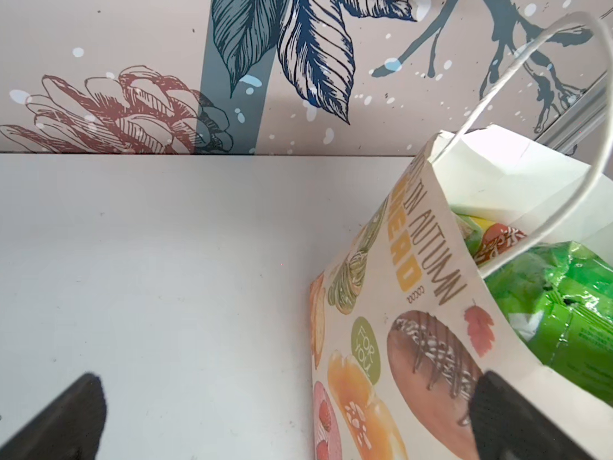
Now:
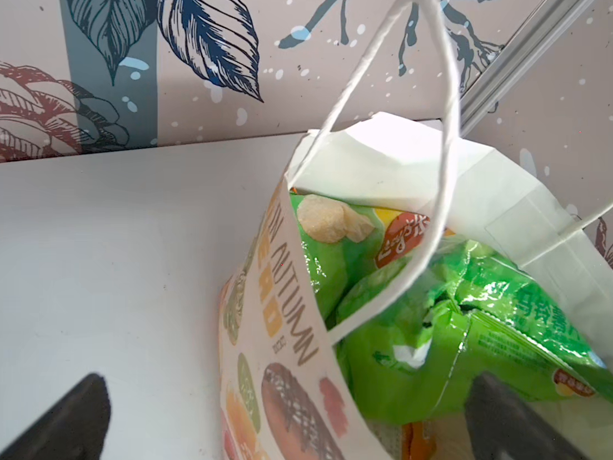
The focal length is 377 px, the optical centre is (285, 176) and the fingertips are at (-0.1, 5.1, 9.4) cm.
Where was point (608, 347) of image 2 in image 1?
out of view
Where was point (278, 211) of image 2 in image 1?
[419, 187]
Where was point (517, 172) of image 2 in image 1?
out of view
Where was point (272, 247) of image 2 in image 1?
[409, 218]
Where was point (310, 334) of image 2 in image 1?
[457, 276]
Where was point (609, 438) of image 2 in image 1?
out of view
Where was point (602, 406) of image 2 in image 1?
out of view
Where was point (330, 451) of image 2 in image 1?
[467, 374]
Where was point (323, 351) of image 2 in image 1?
[472, 285]
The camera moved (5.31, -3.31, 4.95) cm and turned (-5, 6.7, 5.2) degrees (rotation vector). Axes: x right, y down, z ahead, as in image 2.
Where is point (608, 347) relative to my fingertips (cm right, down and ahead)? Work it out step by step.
Same point in image 1: out of view, so can't triangulate
Depth ≈ 21.3 cm
Right of the camera ≈ 18.3 cm
Down from the camera ≈ 9.1 cm
From the fingertips = (right, down, depth) − fingertips = (18.3, 9.1, 21.3) − (-0.1, 5.1, 9.4) = (18.4, 4.0, 11.9) cm
Between the fingers? no
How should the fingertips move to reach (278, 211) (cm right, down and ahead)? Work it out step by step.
Same point in image 1: (419, 187)
Lens distortion: small
With the camera's turn undone = (419, 187) rotated by (5, -6.7, -5.2) degrees = (370, 144)
Shift in x = 370 − 278 = 92 px
Pixels from centre = 370 − 285 = 85 px
Depth = (focal length × move right − pixels from centre × move ahead) ÷ shift = (377 × 5.31 − 85 × 4.95) ÷ 92 = (2001.87 − 420.75) ÷ 92 = 1581.12 ÷ 92 = 17.2 cm
Right of the camera = (x − centre x) × depth ÷ focal length = (278 − 285) × 17.2 ÷ 377 = -0.3 cm
Down from the camera = (y − centre y) × depth ÷ focal length = (211 − 176) × 17.2 ÷ 377 = 1.6 cm
From the fingertips = (right, down, depth) − fingertips = (-0.3, 1.6, 17.2) − (-0.1, 5.1, 9.4) = (-0.2, -3.5, 7.8) cm
Between the fingers? no
